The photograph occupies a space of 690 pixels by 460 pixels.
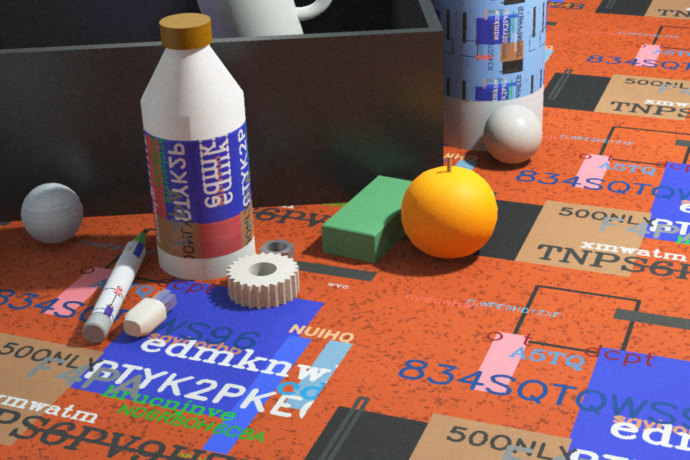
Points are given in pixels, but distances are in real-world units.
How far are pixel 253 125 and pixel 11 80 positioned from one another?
0.160m

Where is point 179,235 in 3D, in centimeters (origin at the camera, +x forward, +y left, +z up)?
(76.3, 10.1, -0.3)

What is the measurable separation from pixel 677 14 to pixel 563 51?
16.1cm

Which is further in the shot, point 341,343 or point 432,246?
point 432,246

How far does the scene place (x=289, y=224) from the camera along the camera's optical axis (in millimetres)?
839

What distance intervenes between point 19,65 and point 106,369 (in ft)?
0.769

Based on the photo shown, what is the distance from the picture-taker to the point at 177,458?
2.011 ft

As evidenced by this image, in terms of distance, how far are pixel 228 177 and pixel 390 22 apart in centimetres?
40.8

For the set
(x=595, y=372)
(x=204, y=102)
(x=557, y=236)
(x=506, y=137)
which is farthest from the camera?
(x=506, y=137)

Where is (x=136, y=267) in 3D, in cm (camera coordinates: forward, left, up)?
(77.4, 12.9, -2.3)

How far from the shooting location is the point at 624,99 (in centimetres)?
102.4

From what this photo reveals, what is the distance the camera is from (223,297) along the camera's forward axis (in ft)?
2.474

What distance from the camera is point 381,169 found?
85.7 cm

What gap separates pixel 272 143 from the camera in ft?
2.769

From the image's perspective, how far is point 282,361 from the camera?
688 millimetres

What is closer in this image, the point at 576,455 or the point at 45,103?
the point at 576,455

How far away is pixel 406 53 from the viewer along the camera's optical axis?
0.821m

